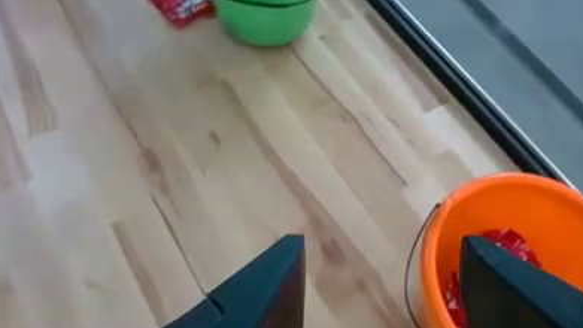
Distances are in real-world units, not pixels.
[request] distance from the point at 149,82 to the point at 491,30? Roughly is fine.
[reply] 168 centimeters
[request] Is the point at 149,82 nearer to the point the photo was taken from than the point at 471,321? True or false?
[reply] false
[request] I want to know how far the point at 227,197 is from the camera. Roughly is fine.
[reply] 49 centimeters
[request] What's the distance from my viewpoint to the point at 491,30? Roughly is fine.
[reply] 188 centimeters
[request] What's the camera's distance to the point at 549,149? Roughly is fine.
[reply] 157 centimeters
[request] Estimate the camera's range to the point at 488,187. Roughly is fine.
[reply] 36 centimeters
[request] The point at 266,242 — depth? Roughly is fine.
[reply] 47 centimeters
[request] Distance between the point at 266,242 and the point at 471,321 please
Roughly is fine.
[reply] 38 centimeters
